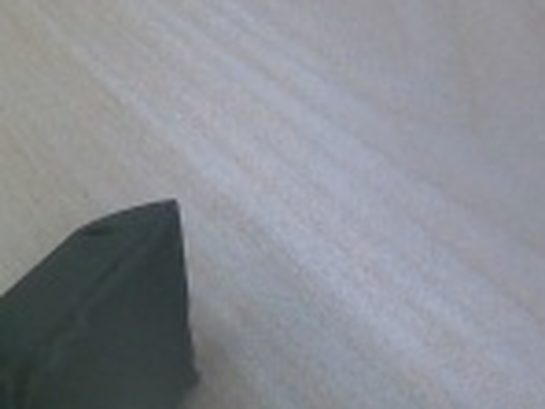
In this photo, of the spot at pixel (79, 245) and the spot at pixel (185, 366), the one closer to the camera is the spot at pixel (79, 245).
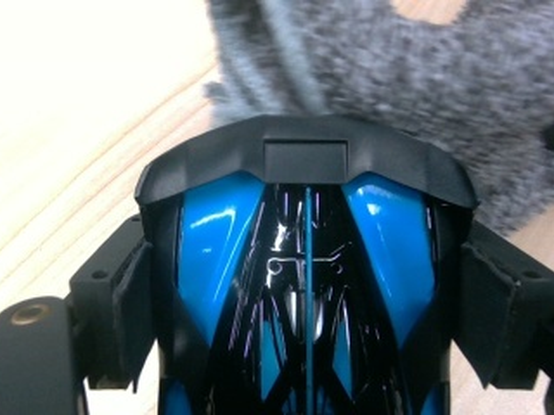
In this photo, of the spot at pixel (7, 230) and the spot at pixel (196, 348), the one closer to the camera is the spot at pixel (196, 348).
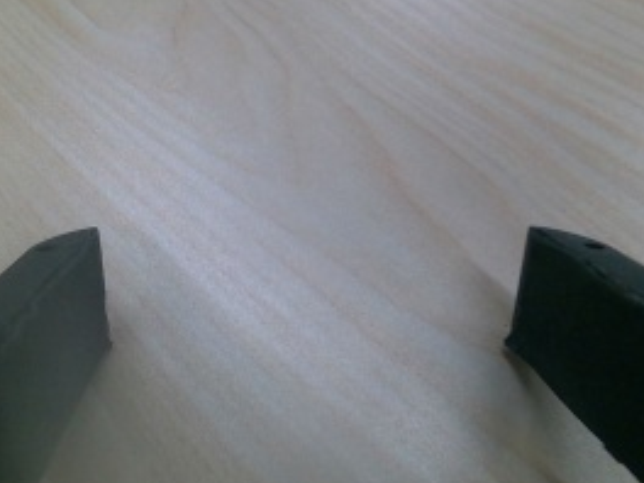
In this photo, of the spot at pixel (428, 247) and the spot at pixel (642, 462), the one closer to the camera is the spot at pixel (642, 462).
